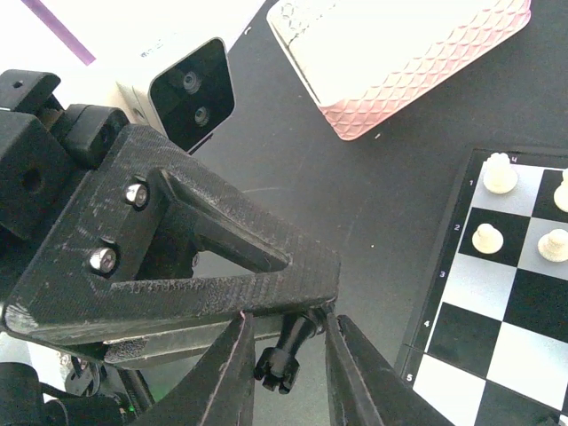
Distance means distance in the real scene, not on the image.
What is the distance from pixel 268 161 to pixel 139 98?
0.223 m

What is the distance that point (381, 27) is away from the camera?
33.8 cm

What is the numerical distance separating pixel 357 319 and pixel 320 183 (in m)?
0.121

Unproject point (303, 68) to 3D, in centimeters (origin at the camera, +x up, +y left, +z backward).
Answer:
(15.8, -2.5, -37.7)

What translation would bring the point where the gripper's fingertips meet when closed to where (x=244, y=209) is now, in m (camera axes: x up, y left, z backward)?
(0.034, 0.013, -0.008)

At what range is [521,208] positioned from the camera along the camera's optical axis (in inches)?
8.01

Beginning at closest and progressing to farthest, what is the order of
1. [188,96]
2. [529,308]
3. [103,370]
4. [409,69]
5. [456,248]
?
[188,96] < [529,308] < [456,248] < [409,69] < [103,370]

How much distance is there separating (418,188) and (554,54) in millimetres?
131

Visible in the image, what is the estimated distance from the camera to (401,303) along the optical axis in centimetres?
23.4

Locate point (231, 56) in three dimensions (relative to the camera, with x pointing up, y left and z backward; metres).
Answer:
(0.214, 0.067, -0.469)

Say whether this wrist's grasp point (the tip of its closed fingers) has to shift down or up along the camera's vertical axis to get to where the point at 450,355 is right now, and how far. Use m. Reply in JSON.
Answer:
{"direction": "down", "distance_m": 0.047}

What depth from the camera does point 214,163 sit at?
0.398m

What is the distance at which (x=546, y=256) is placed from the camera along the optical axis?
0.187 meters

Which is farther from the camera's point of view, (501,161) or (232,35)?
(232,35)

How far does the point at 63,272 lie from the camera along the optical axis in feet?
0.273

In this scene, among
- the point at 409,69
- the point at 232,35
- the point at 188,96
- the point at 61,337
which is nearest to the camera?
the point at 61,337

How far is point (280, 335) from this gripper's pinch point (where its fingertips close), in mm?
5

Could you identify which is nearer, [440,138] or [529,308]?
[529,308]

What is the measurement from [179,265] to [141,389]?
10.13 inches

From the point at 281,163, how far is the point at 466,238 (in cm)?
18.3

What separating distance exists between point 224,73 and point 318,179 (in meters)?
0.171

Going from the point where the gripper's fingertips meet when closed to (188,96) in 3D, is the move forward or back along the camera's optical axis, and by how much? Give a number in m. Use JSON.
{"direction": "forward", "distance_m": 0.049}

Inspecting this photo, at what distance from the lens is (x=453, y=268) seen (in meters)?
0.212

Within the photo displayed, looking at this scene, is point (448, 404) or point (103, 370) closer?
point (448, 404)

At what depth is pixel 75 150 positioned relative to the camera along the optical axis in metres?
0.096

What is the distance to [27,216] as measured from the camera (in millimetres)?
88

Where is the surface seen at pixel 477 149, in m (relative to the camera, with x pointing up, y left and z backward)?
(0.043, -0.132, -0.231)
